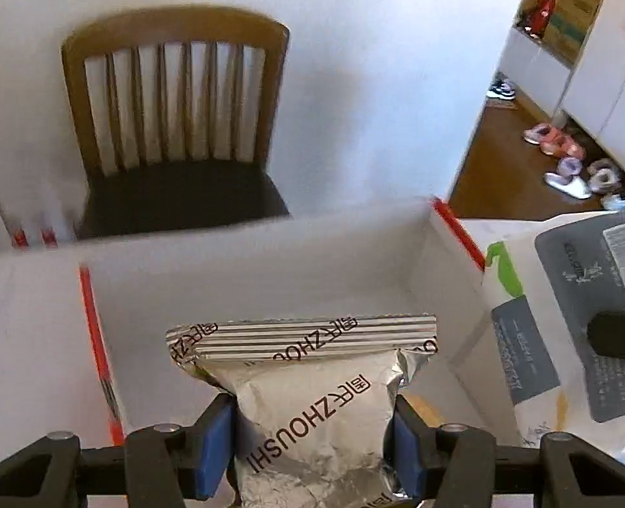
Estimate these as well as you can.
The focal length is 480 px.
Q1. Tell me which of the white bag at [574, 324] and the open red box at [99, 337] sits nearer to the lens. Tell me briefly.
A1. It's the white bag.

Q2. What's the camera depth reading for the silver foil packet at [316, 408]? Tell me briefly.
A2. I'd estimate 13.6 cm.

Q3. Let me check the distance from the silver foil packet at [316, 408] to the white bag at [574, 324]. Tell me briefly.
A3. It's about 12.4 cm.

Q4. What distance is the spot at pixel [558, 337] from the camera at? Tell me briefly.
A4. The spot at pixel [558, 337] sits about 19.0 cm away.

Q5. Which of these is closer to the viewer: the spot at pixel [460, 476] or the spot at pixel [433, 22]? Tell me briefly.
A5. Closer: the spot at pixel [460, 476]

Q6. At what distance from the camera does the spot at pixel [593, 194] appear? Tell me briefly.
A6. Maybe 211.1 cm.

